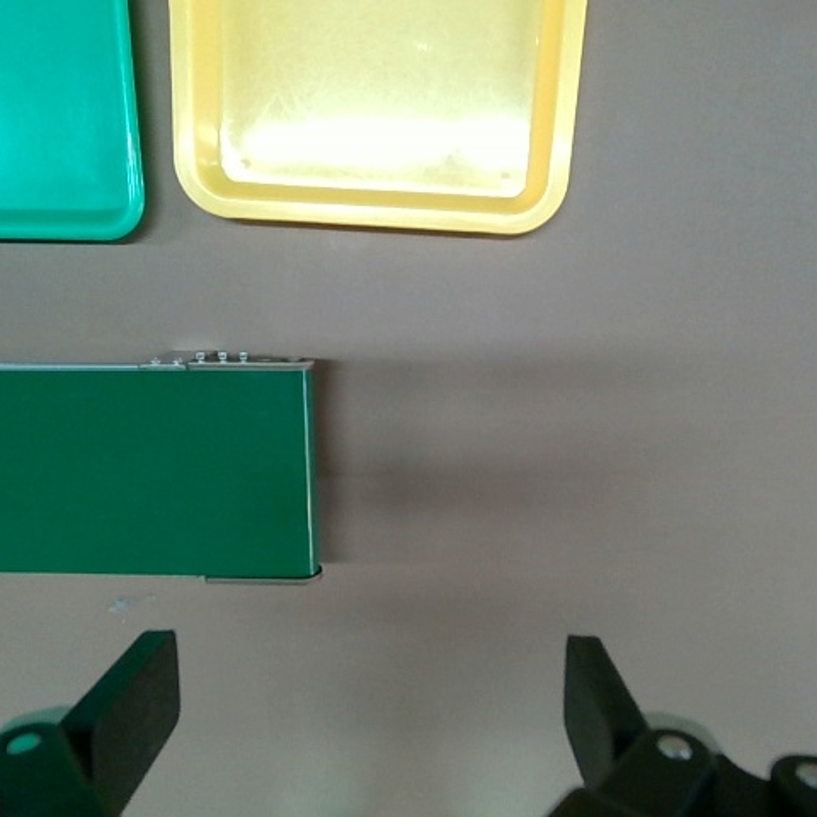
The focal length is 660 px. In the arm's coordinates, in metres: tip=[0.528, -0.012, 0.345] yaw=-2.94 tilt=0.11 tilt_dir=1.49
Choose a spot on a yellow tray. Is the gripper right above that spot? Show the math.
Yellow tray: at (419, 114)
Going straight down, the gripper lands at: (416, 391)
Offset right in the image ≈ 0.004 m
Offset up in the image ≈ 0.196 m
Image right, in the arm's axes = (cos(yaw), sin(yaw)) = (cos(-2.94), sin(-2.94)) = (-0.980, -0.200)
Image up, in the arm's axes = (-sin(yaw), cos(yaw)) = (0.200, -0.980)
Move = offset right × image right + offset up × image up = 0.004 × (-0.980, -0.200) + 0.196 × (0.200, -0.980) = (0.035, -0.193) m
Target = tip + move = (0.528, -0.012) + (0.035, -0.193) = (0.563, -0.205) m
Length of the move = √(0.035² + (-0.193)²) = 0.196 m
Lined up (within 0.02 m)? 0.196 ≥ 0.02, so no
